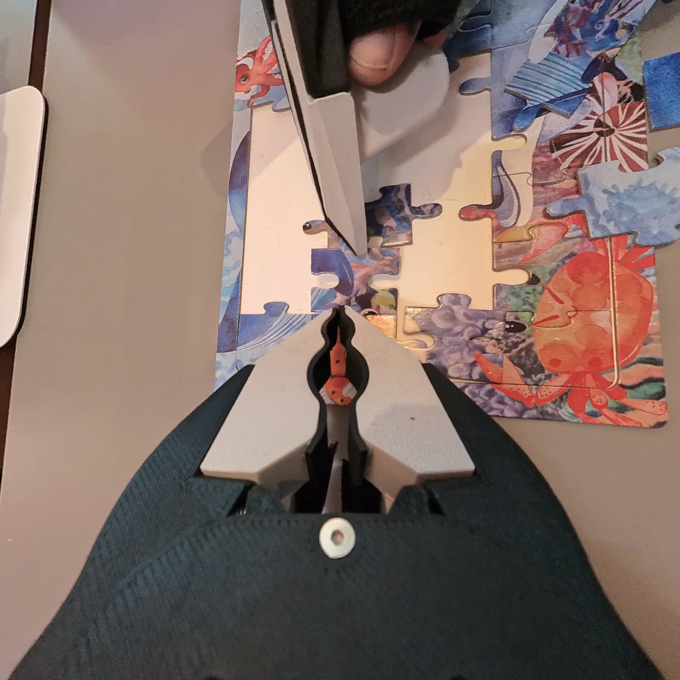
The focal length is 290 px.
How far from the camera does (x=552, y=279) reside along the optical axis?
0.433ft

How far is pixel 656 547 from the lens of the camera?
0.372ft

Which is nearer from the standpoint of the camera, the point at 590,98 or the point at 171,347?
the point at 590,98

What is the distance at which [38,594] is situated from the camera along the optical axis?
193 millimetres

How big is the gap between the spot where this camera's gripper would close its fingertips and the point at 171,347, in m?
0.115

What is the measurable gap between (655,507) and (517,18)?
9.37 inches

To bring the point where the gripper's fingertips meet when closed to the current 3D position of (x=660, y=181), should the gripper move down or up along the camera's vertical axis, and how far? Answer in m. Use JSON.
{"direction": "up", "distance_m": 0.054}

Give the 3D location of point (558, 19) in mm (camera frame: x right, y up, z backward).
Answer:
(108, 158, -141)

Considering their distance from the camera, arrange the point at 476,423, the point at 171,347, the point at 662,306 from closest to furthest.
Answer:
1. the point at 476,423
2. the point at 662,306
3. the point at 171,347

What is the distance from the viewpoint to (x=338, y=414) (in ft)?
0.499

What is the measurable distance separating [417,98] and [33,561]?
355 millimetres

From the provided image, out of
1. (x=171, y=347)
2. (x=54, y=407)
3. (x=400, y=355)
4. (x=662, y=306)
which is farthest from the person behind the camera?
(x=54, y=407)

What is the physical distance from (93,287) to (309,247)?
0.167 meters

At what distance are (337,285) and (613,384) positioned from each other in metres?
0.134

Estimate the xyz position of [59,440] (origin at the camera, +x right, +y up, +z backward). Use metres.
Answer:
(-0.197, -0.071, -0.201)

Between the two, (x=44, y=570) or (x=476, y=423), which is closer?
(x=476, y=423)

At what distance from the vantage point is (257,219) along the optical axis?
176 mm

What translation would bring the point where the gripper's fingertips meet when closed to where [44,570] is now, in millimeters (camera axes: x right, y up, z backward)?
(-200, -172, -41)

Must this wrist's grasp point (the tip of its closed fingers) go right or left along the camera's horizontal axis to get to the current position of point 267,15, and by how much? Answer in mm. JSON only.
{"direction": "left", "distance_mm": 32}

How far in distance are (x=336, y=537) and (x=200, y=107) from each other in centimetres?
26.1

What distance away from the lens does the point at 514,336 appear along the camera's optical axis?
134 millimetres

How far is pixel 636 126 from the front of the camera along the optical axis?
12.9cm

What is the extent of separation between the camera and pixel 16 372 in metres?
0.219

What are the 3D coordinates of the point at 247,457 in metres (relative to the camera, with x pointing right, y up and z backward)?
(-0.022, -0.027, -0.067)

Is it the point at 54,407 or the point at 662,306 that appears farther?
the point at 54,407

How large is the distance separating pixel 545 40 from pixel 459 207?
0.299ft

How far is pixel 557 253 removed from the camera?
0.132 metres
